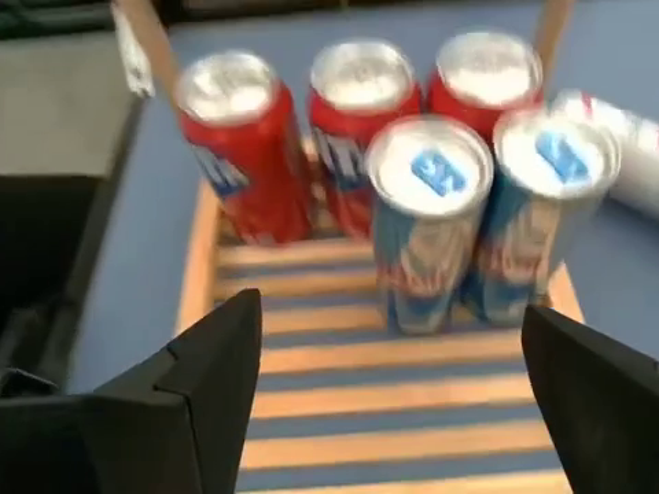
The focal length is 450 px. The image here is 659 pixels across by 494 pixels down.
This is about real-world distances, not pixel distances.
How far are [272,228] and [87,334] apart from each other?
0.148 meters

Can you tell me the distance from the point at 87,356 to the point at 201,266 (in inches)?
3.73

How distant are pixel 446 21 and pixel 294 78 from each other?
0.592 ft

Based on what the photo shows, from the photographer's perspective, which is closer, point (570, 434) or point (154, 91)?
point (570, 434)

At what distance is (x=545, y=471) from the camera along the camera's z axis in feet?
0.762

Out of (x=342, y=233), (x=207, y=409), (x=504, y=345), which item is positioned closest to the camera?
(x=207, y=409)

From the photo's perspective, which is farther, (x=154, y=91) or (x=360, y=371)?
(x=154, y=91)

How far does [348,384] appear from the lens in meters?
0.274

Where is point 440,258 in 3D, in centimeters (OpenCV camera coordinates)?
(5.1, 0.5, 20.2)

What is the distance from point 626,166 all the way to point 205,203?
0.994ft

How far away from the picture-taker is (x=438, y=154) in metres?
0.185

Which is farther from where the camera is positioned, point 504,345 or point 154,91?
point 154,91

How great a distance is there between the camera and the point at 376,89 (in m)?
0.231

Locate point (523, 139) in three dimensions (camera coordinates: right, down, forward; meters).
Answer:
(0.083, -0.046, 0.185)

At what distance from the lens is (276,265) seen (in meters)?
0.327

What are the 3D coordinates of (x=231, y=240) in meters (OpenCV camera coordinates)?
(-0.073, -0.005, 0.342)

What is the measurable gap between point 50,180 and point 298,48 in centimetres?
29.4

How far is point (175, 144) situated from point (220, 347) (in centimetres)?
37.5

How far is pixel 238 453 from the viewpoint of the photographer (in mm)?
89

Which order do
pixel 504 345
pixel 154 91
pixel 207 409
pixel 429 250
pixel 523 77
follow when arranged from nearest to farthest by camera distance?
pixel 207 409
pixel 429 250
pixel 523 77
pixel 504 345
pixel 154 91

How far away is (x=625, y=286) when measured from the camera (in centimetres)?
28.4

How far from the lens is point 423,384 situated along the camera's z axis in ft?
0.877

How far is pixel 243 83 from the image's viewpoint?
0.238 metres
